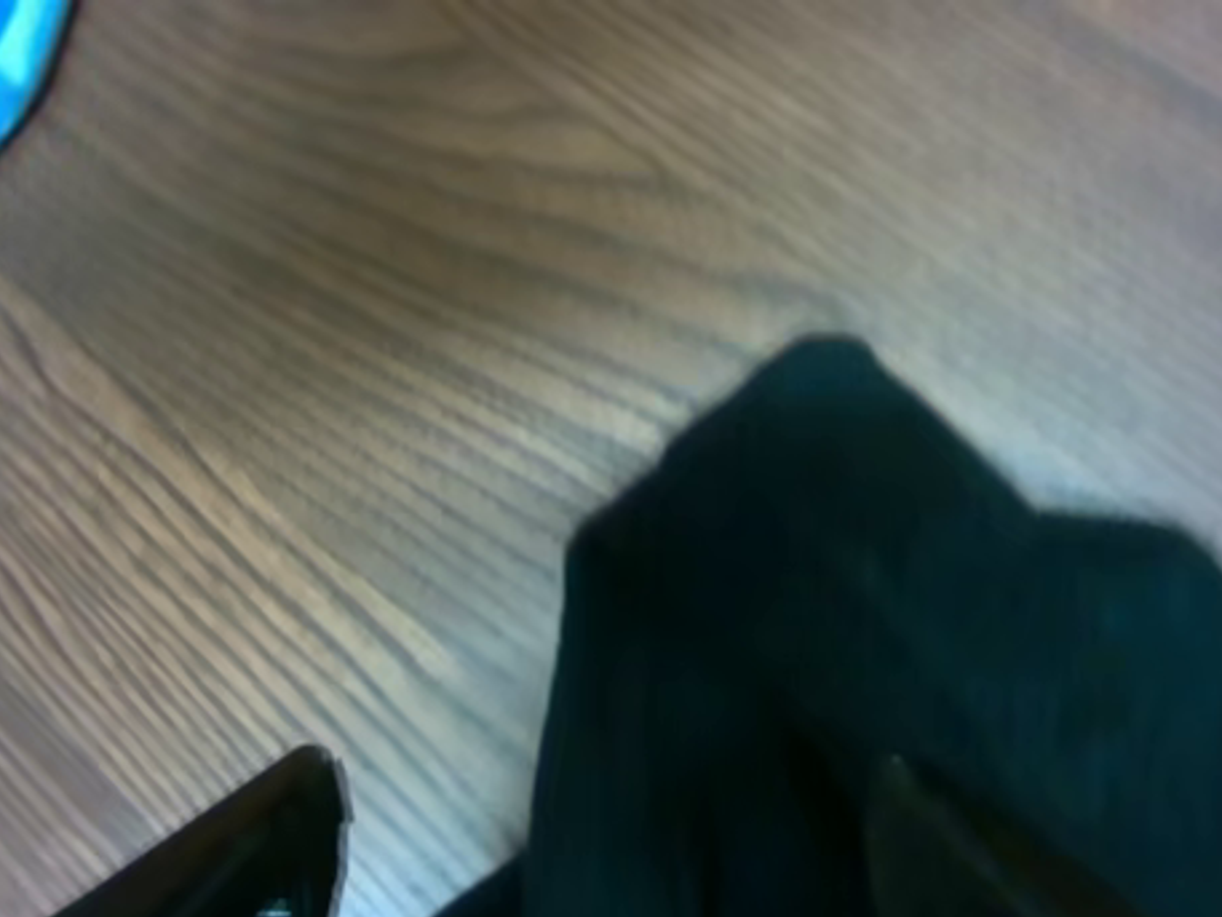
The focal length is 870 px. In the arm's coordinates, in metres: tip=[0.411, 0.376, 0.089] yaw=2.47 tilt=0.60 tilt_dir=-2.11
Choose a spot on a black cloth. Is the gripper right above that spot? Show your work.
Black cloth: at (835, 613)
Spot straight below the gripper: (646, 711)
Gap right in the image ≈ 0.041 m
Gap up in the image ≈ 0.021 m
Image right, in the arm's axes = (cos(yaw), sin(yaw)) = (cos(2.47), sin(2.47)) = (-0.783, 0.622)
Image up, in the arm's axes = (-sin(yaw), cos(yaw)) = (-0.622, -0.783)
Move = gap right * image right + gap up * image up = 0.041 * (-0.783, 0.622) + 0.021 * (-0.622, -0.783) = (-0.045, 0.009) m
Target = tip + move = (0.411, 0.376) + (-0.045, 0.009) = (0.366, 0.385) m
Length of the move = sqrt((-0.045)^2 + 0.009^2) = 0.046 m
Lined up (within 0.02 m)? 0.046 >= 0.02, so no
